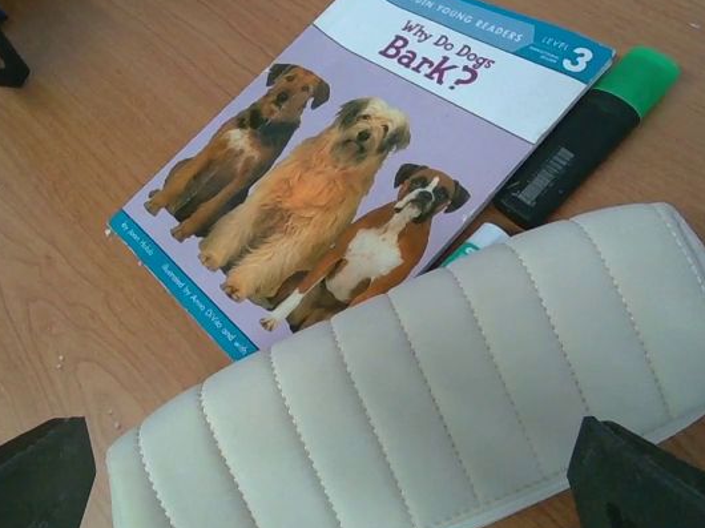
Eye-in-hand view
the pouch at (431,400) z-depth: 6.9 in
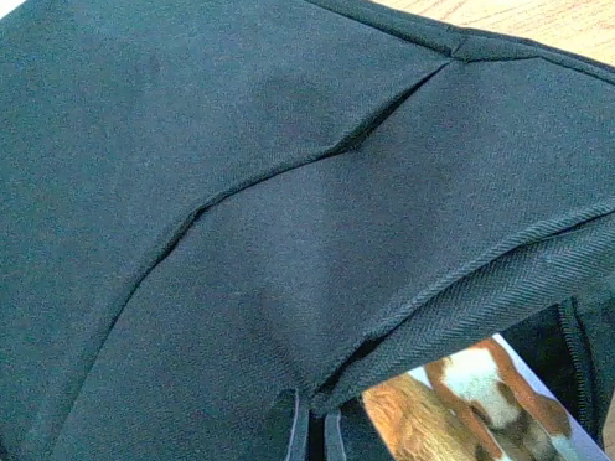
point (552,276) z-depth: 4.0 in
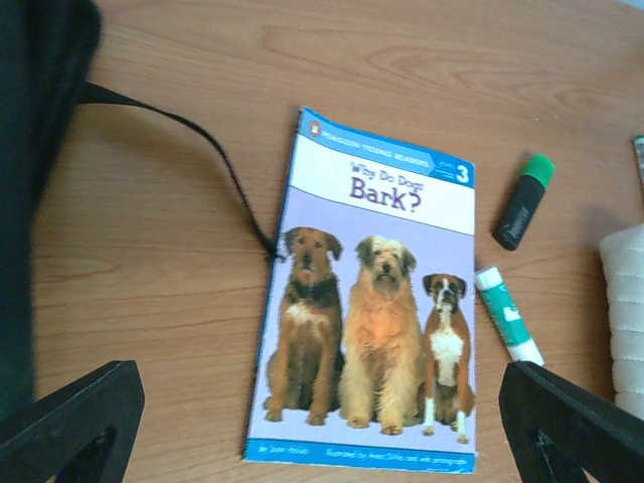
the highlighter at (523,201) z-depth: 13.4 in
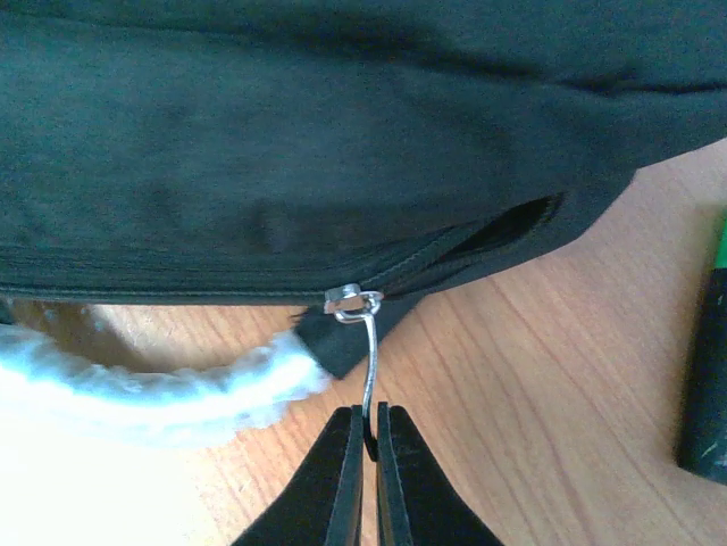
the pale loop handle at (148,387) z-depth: 5.3 in
